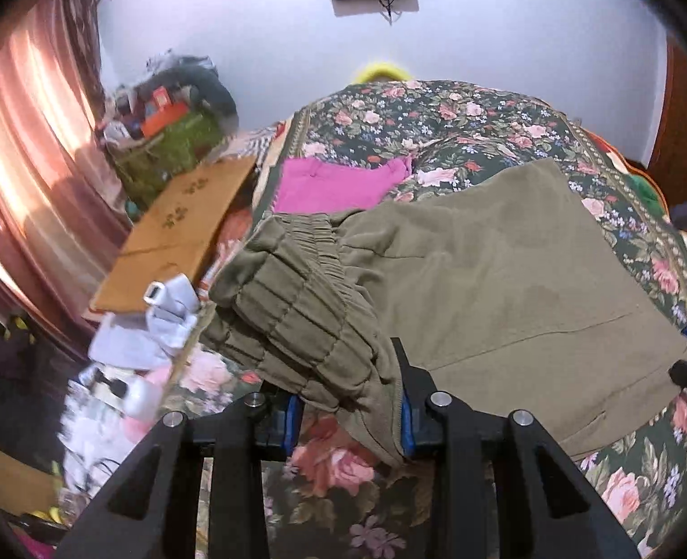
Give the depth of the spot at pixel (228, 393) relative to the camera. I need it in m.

0.251

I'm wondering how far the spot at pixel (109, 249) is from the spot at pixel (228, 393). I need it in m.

1.439

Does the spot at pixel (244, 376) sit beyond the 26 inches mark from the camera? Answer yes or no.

No.

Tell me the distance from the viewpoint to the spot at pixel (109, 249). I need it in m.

1.085

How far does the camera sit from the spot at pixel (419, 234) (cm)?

18.3

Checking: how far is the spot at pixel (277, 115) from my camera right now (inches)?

54.1

